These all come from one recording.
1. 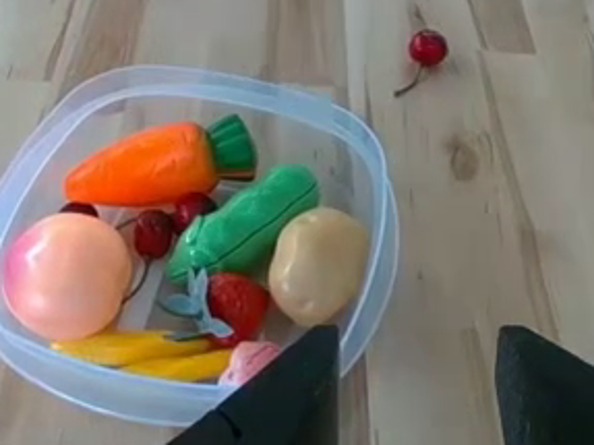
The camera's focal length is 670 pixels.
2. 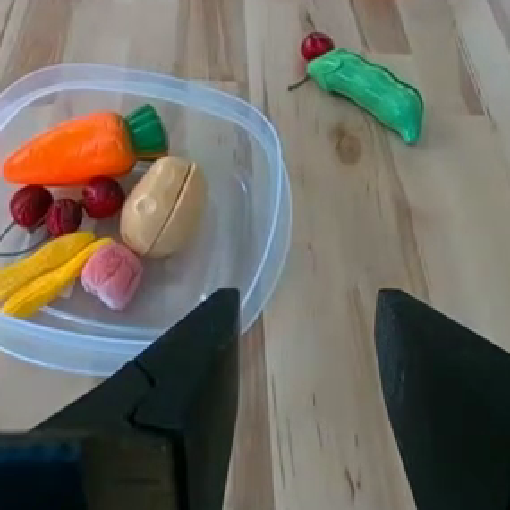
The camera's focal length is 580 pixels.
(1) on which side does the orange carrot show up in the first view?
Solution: left
